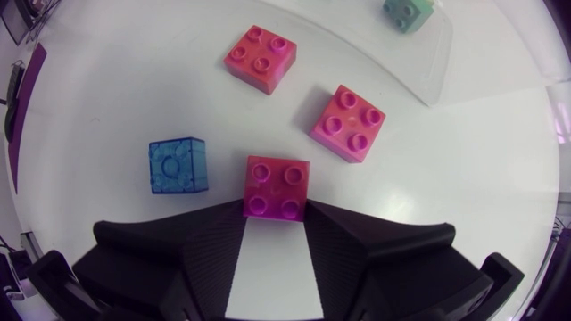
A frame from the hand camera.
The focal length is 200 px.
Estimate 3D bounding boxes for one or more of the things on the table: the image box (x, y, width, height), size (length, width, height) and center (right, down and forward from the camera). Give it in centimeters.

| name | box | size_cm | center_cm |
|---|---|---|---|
| pink toy brick | [224, 25, 72, 70] | [3.4, 3.3, 2.3] | [-1.4, -5.9, 11.0] |
| transparent blue toy brick | [149, 137, 60, 57] | [3.4, 3.0, 1.9] | [-6.3, 0.4, 11.1] |

